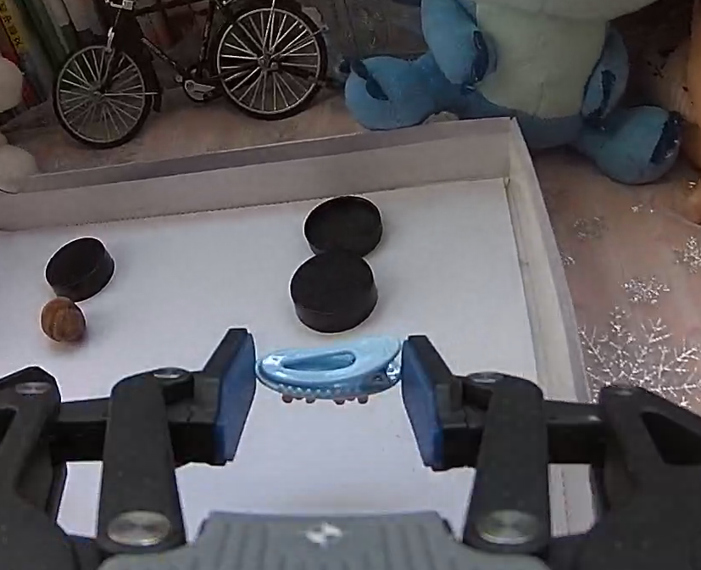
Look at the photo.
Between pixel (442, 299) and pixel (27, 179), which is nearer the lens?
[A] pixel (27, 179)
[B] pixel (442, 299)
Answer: [B]
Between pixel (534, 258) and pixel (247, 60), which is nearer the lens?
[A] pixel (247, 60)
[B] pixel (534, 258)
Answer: [B]
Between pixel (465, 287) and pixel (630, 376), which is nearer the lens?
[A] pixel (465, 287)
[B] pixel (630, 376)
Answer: [B]
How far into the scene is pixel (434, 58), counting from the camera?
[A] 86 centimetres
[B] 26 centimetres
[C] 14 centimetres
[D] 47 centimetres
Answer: [B]
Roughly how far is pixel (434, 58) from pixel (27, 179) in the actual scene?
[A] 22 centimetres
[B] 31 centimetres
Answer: [A]
